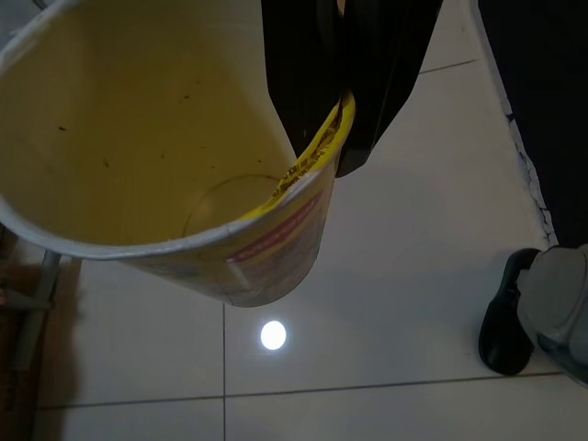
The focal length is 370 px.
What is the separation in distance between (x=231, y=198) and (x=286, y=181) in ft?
0.326

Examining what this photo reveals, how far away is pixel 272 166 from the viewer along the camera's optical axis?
155 millimetres

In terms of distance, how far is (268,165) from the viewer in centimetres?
15.5

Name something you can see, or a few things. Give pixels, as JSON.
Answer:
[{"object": "yellow paper cup", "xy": [156, 156]}]

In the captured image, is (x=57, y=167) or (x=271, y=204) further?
(x=57, y=167)

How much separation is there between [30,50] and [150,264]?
5.4 cm

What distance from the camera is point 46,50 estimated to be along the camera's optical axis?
0.078 metres

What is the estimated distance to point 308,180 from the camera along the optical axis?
0.060m

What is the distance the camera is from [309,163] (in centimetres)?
6.2

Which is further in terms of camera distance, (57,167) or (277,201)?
(57,167)

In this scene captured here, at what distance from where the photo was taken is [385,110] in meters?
0.071

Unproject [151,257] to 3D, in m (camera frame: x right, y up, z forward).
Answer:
(-0.025, -0.005, 0.062)

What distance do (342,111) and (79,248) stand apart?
5.1cm

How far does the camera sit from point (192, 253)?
62mm

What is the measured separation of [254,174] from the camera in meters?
0.160

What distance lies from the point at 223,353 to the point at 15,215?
55.9 cm

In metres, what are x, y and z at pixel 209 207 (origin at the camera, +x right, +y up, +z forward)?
(-0.036, 0.008, 0.156)
